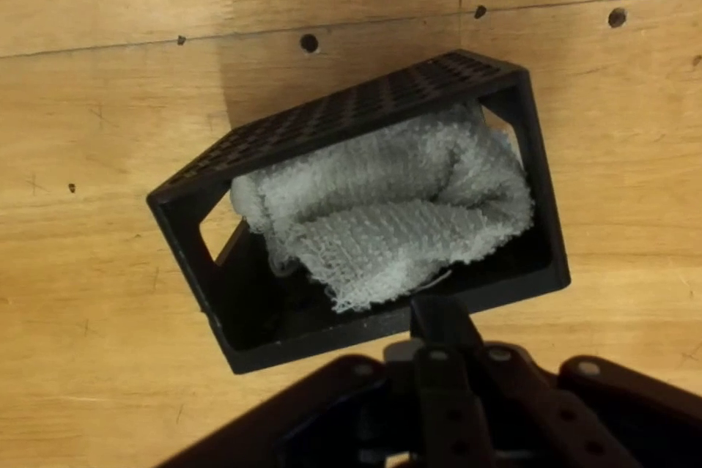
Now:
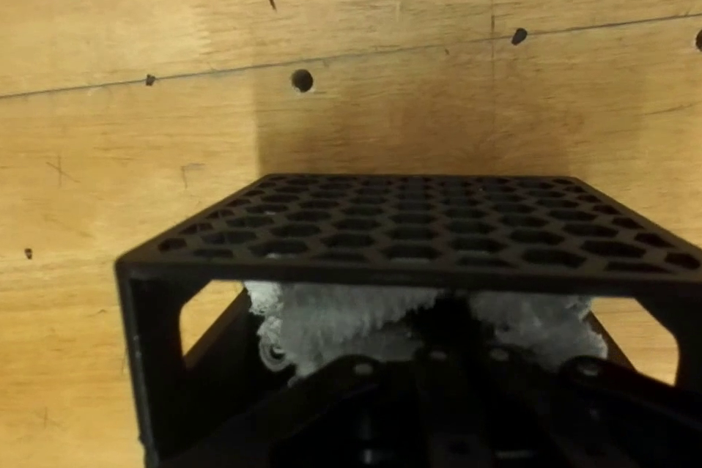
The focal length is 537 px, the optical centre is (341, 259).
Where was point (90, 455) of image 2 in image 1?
[126, 357]
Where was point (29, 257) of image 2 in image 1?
[72, 191]
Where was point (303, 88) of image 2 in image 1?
[310, 50]
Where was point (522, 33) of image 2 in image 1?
[482, 9]
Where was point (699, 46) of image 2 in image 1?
[610, 23]
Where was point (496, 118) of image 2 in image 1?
hidden
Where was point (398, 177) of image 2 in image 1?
hidden
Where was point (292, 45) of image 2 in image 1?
[302, 14]
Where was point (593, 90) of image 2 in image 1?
[534, 55]
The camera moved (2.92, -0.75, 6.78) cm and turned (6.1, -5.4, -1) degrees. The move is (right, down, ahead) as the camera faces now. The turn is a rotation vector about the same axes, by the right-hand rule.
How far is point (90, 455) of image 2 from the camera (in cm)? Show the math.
Same point in image 1: (126, 357)
Lens distortion: small
Without the rotation = (126, 357) rotated by (-6.1, 5.4, 1) degrees = (176, 410)
Shift in x = 176 - 90 = 86 px
Pixels from centre = 176 - 341 = -165 px
Depth = (focal length * move right - pixels from centre * move ahead) / shift = (537 * 2.92 - (-165) * 6.78) / 86 = (1568.04 - (-1118.7)) / 86 = 2686.74 / 86 = 31.2 cm
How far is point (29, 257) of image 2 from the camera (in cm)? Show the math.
Same point in image 1: (72, 191)
Lens distortion: small
Without the rotation = (72, 191) rotated by (-6.1, 5.4, 1) degrees = (135, 246)
Shift in x = 135 - 29 = 106 px
Pixels from centre = 135 - 341 = -206 px
Depth = (focal length * move right - pixels from centre * move ahead) / shift = (537 * 2.92 - (-206) * 6.78) / 106 = (1568.04 - (-1396.68)) / 106 = 2964.72 / 106 = 28.0 cm
